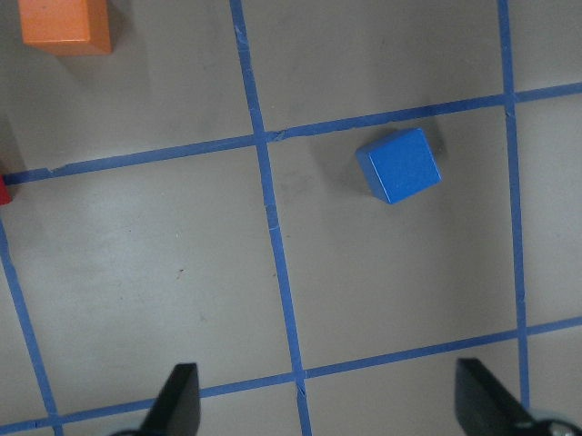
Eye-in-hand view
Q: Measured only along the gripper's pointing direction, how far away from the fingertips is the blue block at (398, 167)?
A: 19.8 cm
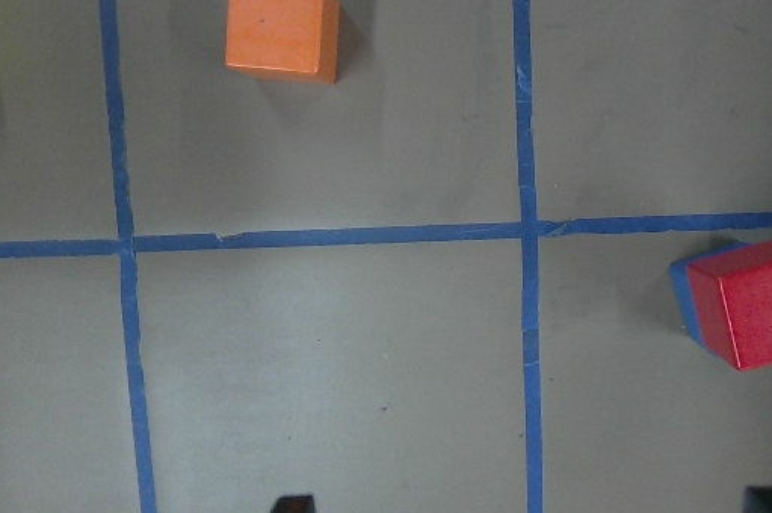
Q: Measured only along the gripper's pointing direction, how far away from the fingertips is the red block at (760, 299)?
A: 18.2 cm
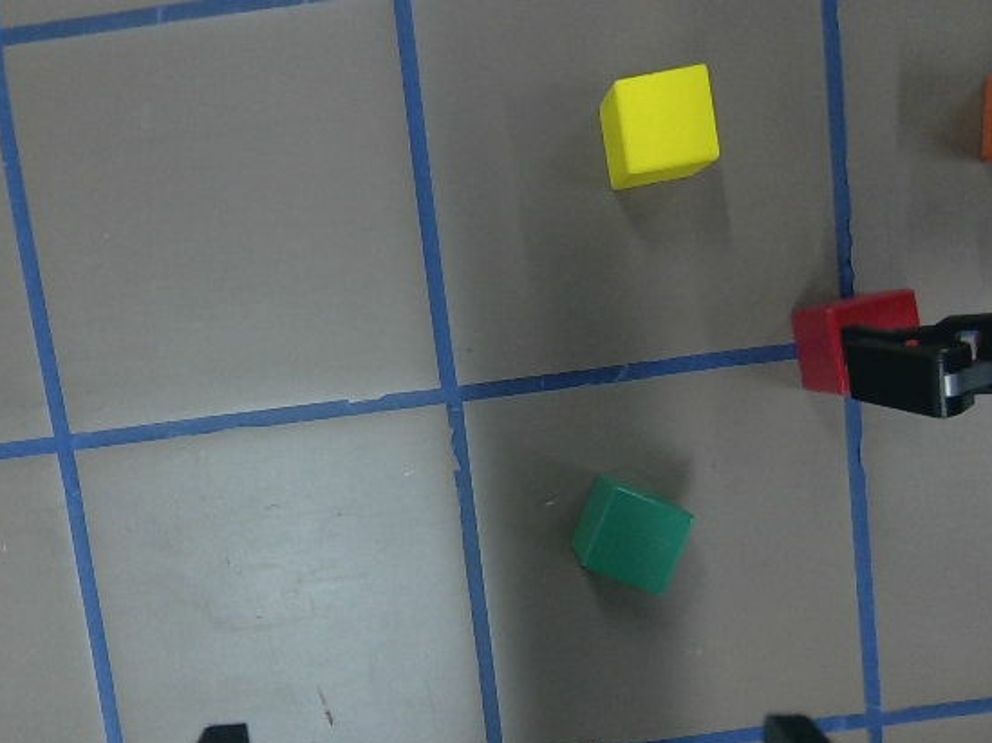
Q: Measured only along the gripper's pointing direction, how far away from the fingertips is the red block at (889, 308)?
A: 30.5 cm
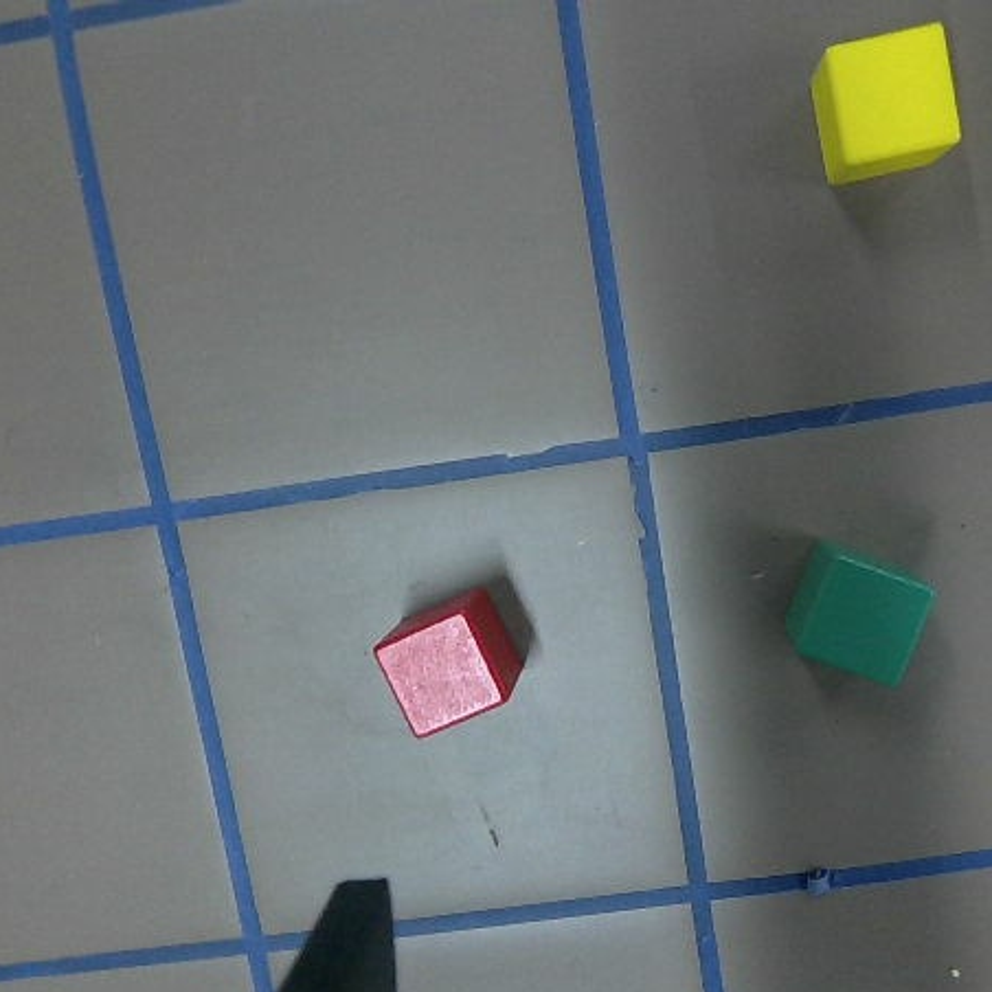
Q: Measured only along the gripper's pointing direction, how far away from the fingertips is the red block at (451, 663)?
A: 30.5 cm
